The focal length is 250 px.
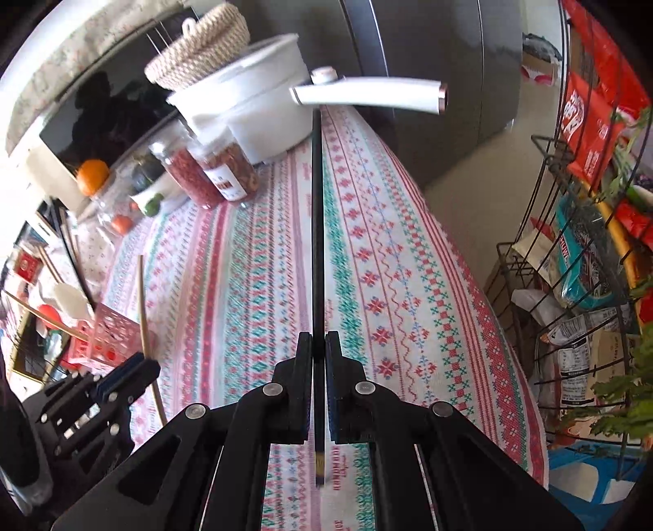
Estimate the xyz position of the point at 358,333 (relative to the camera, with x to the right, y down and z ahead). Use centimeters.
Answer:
(3.4, 5.0, 21.2)

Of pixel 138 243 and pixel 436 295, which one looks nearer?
pixel 436 295

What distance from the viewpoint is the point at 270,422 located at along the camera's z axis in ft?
0.227

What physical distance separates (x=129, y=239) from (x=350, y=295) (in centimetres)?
48.3

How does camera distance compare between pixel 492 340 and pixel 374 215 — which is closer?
pixel 492 340

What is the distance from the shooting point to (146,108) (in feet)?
1.219

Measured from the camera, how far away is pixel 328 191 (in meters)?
0.309

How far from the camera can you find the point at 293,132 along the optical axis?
0.344 metres

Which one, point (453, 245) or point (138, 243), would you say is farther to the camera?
point (138, 243)

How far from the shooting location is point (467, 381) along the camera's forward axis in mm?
160

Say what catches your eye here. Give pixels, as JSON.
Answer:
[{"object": "black chopstick", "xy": [317, 229]}]

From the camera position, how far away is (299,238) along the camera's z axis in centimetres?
28.5

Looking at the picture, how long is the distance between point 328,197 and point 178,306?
242 millimetres

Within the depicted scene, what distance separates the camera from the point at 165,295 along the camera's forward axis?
0.309m

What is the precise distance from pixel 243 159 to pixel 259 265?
5.64 inches

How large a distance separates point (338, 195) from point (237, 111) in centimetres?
18.5

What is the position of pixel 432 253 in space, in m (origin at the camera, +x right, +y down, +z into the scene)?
(0.110, -0.022, 0.225)

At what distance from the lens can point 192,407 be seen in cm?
6.6
